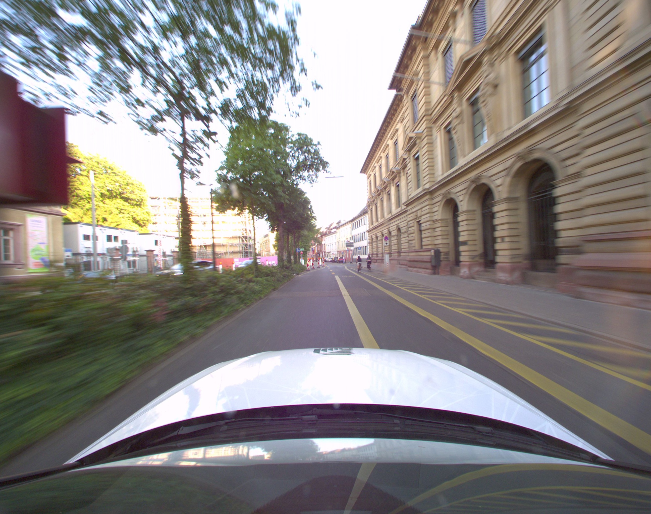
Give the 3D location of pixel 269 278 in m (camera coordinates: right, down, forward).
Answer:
(-2.90, 1.08, 11.67)

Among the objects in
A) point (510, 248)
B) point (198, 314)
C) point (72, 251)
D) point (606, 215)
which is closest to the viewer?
point (198, 314)

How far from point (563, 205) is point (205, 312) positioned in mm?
10766

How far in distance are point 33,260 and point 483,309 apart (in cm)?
2730

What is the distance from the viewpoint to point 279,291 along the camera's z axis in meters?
11.0

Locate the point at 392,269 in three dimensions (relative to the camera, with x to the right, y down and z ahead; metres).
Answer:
(6.09, 1.36, 23.85)

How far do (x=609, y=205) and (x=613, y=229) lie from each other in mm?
624

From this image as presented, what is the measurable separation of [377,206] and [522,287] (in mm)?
27615

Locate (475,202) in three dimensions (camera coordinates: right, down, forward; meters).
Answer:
(7.63, -2.77, 12.79)

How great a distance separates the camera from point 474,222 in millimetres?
12829

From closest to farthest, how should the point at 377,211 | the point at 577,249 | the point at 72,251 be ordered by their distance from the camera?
the point at 577,249
the point at 72,251
the point at 377,211

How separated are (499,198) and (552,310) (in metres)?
5.94

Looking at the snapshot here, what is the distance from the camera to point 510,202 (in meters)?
10.0

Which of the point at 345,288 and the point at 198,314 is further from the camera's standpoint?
the point at 345,288

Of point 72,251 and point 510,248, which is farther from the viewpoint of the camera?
point 72,251

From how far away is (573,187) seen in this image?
7350 millimetres

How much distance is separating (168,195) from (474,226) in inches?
526

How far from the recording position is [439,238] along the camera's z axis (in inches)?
629

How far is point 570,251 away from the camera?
25.0 ft

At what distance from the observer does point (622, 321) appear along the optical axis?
4.92 metres

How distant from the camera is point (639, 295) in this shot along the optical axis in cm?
564

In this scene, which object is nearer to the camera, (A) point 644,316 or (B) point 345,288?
(A) point 644,316

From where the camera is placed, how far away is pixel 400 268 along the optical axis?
77.4 ft
